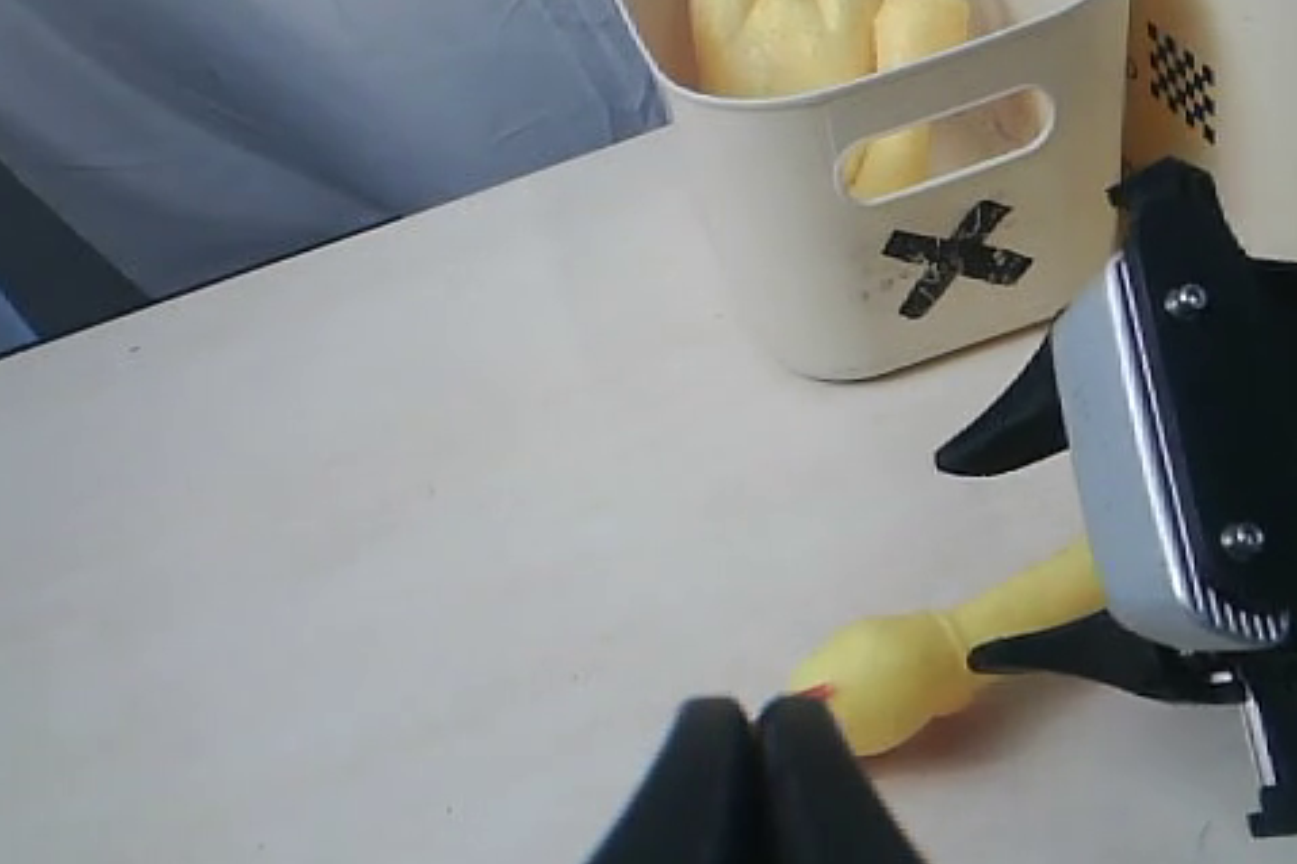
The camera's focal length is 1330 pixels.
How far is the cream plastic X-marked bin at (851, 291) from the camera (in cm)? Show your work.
True size ≈ 16.2 cm
Edge pixels: (670, 112), (1119, 112)
Size in pixels = 1119 − 670 = 449 px
Distance = focal length × true size / size in pixels = 1330 × 16.2 / 449 = 48.0 cm
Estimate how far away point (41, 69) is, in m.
0.846
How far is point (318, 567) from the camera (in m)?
0.537
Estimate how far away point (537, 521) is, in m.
0.529
